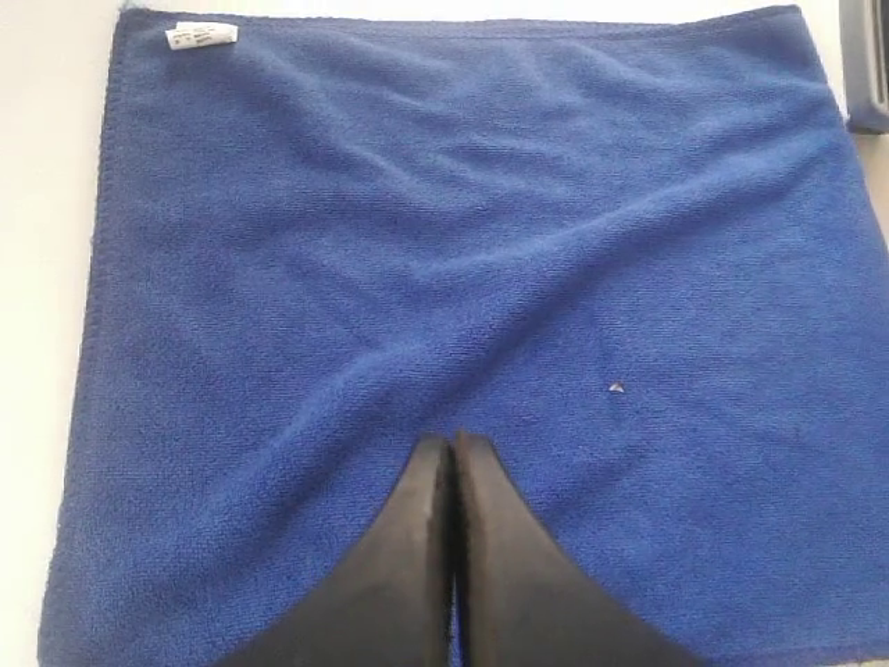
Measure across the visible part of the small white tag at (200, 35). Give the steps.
Actual size ≈ 3.2 cm
Endpoints: (165, 35), (236, 35)
Size in pixels = 236 - 165 = 71 px
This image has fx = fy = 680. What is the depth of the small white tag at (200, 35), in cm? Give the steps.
Depth = focal length × actual size / size in pixels = 680 × 3.2 / 71 = 30.6 cm
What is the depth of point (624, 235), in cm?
29.0
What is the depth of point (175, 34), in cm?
32.3
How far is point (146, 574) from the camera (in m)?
0.227
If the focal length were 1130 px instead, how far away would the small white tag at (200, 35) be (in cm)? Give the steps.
Depth = focal length × actual size / size in pixels = 1130 × 3.2 / 71 = 50.9 cm
